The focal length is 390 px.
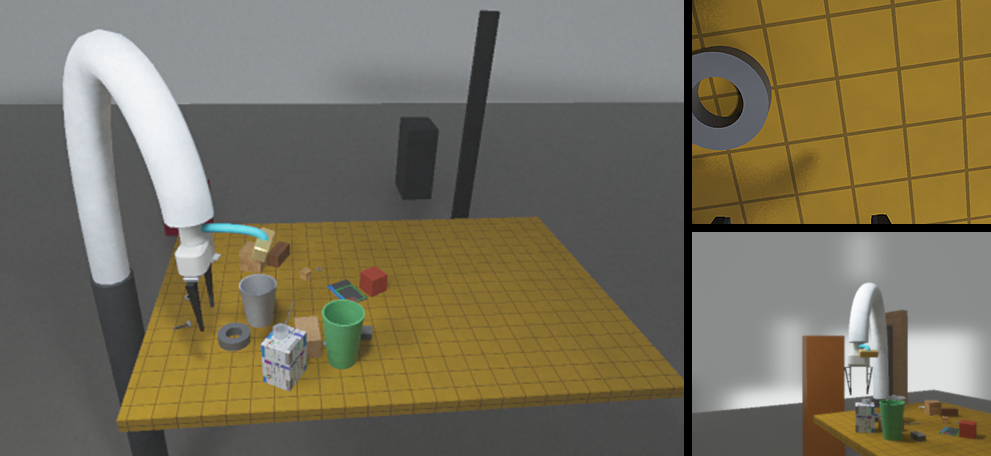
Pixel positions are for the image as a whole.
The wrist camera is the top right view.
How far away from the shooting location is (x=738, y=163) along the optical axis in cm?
26.3

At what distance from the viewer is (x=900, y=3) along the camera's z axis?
0.234 meters

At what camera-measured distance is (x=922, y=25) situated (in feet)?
0.787

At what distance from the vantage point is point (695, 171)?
0.263 metres

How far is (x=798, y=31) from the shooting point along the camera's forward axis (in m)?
0.236

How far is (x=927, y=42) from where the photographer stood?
0.244 metres

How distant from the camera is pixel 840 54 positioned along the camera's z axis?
0.795 feet

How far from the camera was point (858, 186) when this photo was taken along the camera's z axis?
275mm
